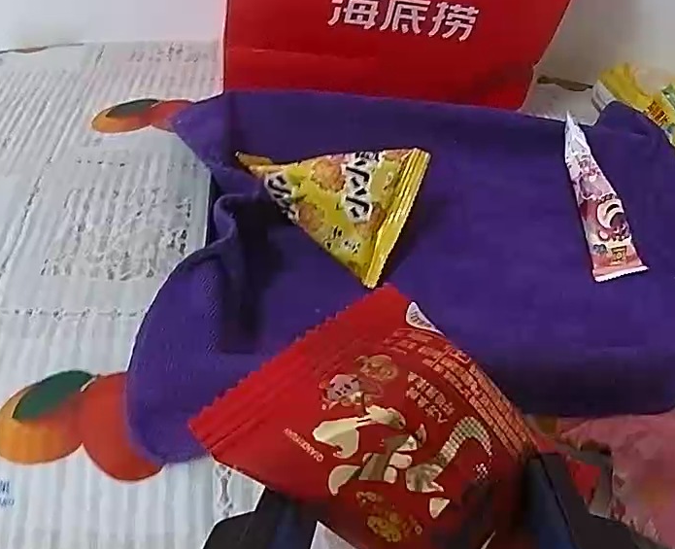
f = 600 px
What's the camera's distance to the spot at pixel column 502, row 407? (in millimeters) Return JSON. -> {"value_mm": 114}
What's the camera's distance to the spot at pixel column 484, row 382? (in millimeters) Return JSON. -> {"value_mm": 113}
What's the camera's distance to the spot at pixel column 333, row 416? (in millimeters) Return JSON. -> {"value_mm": 103}
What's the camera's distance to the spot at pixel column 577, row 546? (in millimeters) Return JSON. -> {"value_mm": 79}
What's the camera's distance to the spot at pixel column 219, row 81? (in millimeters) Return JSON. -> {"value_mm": 444}
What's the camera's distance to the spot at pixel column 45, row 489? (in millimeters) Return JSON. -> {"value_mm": 212}
